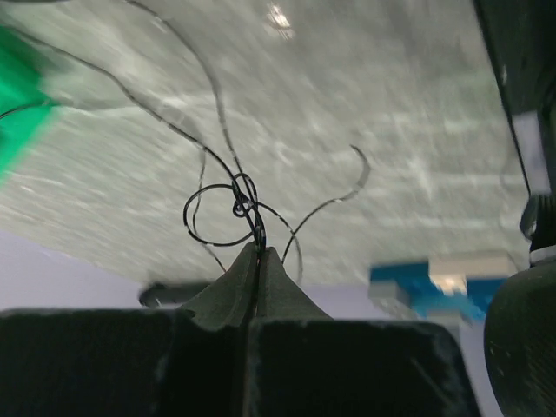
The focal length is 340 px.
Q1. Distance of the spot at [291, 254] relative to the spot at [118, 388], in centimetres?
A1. Around 35.4 cm

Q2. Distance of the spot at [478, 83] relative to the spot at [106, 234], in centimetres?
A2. Around 45.7 cm

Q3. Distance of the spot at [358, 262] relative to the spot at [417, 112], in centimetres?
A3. Around 22.1 cm

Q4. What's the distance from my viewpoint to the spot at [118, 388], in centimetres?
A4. Around 3.0 cm

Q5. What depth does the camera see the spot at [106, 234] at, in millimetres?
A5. Around 462 mm

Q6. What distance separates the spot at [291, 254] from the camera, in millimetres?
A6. Around 381 mm

